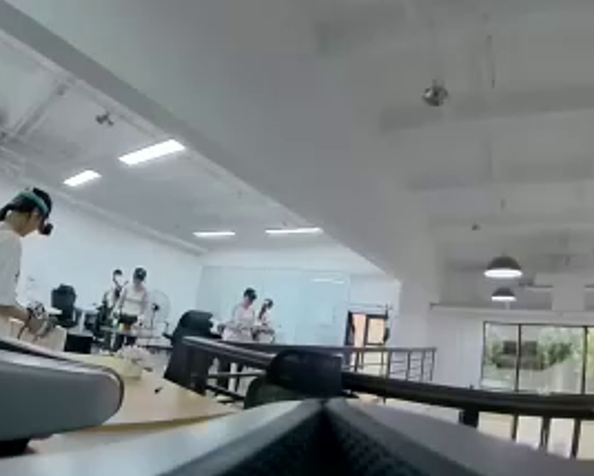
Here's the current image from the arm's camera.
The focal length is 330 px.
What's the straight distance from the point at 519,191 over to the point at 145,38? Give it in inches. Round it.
Roughly 197 in.
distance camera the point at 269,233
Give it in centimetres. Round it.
Estimated at 653 cm.
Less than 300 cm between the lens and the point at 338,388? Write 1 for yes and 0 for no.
1
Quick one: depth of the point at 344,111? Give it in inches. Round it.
Roughly 130 in from the viewpoint.
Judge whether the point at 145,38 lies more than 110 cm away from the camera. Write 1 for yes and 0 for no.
1
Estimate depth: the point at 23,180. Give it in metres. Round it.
About 5.22 m.
